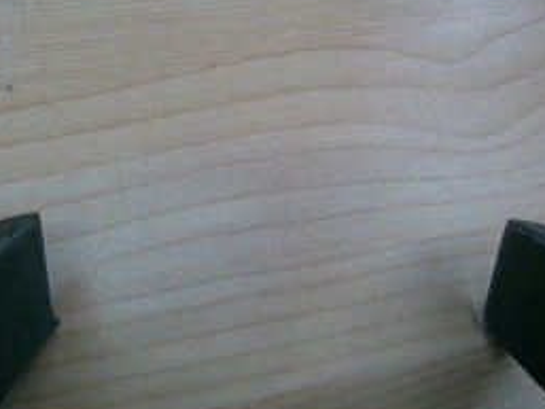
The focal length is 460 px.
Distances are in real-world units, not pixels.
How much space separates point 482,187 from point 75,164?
105 mm

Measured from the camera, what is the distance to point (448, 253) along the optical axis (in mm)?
115

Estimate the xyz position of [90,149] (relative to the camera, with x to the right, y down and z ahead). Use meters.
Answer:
(-0.048, -0.014, 0.116)

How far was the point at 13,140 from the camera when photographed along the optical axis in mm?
114

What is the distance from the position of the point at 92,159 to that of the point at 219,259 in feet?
0.139

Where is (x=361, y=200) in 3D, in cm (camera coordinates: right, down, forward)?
(2.2, -0.1, 11.9)

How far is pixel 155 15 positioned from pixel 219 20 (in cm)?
2.0

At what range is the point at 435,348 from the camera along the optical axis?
10.4 cm

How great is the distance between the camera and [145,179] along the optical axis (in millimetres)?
114

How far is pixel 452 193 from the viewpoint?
123mm

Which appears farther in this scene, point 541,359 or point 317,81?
point 317,81

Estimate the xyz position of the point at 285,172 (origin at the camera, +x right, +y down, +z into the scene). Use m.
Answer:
(0.003, -0.008, 0.120)

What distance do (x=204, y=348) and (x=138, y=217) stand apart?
0.116 feet

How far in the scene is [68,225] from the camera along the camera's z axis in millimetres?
106

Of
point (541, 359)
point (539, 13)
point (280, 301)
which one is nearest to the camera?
point (541, 359)

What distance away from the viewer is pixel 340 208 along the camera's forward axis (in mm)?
117

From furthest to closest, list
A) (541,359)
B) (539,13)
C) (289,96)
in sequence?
(539,13)
(289,96)
(541,359)

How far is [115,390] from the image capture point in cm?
9.2

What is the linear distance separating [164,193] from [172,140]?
1.6cm

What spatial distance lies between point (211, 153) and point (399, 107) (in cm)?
5.5

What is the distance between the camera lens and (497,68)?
0.474 feet

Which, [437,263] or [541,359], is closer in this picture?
[541,359]

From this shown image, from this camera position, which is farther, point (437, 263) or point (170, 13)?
point (170, 13)
